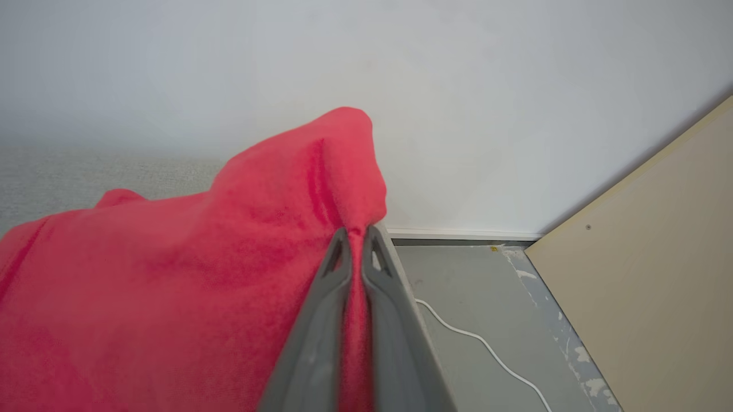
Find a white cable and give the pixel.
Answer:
(476,336)

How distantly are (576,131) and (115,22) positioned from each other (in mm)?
743

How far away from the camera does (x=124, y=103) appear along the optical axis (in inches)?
12.64

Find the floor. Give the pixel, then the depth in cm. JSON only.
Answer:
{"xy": [469, 274], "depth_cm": 81.1}

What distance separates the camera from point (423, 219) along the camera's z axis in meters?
0.69

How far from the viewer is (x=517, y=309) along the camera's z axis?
78.5cm

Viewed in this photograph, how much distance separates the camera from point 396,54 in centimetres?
36.0

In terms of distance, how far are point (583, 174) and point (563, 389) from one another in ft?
1.76

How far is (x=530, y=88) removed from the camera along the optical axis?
17.81 inches

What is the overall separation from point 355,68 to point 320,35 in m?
0.06

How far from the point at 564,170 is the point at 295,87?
649 millimetres

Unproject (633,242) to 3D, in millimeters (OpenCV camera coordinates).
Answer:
(679, 97, 689)

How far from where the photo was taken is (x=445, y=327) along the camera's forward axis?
2.223ft

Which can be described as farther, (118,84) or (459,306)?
(459,306)

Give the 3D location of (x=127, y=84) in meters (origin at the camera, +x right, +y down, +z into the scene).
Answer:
(-0.269, -0.136, 0.307)

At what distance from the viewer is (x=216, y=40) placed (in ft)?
0.98

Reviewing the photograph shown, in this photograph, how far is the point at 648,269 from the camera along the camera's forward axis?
0.66m

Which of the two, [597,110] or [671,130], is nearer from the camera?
[597,110]

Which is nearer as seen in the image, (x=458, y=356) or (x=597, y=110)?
(x=597, y=110)
